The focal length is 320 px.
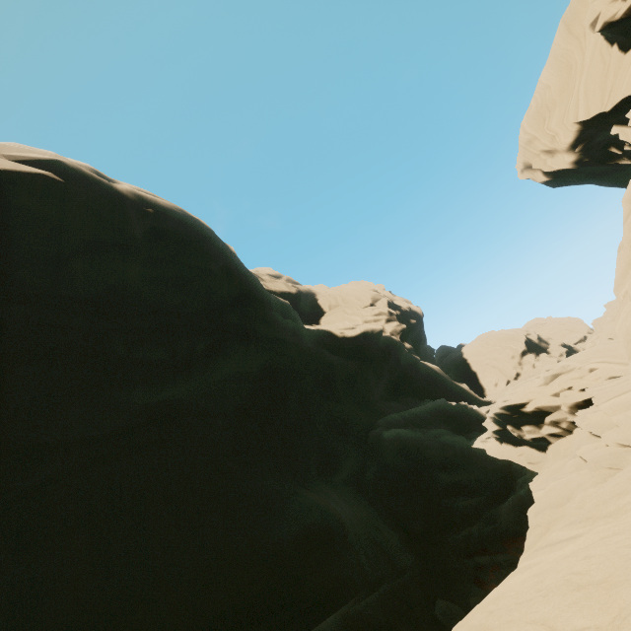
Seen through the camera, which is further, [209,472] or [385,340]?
[385,340]

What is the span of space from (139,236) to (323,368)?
63.1 ft

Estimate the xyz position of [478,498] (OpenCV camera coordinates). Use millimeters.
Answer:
(10901, 12219, 21078)

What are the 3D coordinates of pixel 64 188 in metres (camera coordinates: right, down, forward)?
(-14.75, -7.45, 18.55)

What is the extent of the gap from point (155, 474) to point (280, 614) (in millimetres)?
8031

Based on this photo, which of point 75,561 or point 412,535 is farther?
point 412,535

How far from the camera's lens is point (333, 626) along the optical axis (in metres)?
15.3

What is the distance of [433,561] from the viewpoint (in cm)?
2020

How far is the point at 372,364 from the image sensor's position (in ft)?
125

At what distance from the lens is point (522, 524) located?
81.0ft

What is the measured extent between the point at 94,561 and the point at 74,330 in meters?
10.5

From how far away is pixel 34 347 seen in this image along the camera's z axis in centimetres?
1442

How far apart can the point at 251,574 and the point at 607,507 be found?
13577 millimetres

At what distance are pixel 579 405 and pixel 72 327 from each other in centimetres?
2349

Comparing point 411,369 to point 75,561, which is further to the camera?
point 411,369

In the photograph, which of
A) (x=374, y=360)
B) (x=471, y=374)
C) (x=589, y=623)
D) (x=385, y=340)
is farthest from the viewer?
(x=471, y=374)

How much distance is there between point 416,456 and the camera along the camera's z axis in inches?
860

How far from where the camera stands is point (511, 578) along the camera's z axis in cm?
509

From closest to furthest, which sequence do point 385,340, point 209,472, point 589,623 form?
point 589,623
point 209,472
point 385,340

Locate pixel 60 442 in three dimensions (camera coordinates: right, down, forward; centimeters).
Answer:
(-1122, 558, 1389)

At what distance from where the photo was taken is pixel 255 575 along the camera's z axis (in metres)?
13.2

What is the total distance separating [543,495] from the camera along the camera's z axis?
9984 millimetres

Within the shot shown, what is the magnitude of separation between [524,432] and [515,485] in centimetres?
1022
